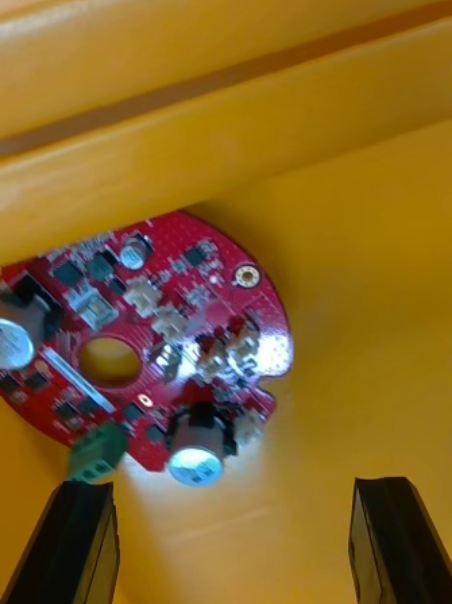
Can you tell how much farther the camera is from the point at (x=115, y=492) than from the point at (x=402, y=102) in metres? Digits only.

0.116

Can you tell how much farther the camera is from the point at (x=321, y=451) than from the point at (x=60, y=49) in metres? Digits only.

0.124

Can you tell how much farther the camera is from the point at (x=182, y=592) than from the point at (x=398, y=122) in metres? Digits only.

0.142

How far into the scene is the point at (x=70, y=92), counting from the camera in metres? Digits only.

0.072

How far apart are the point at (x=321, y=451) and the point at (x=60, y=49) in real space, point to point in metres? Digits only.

0.161

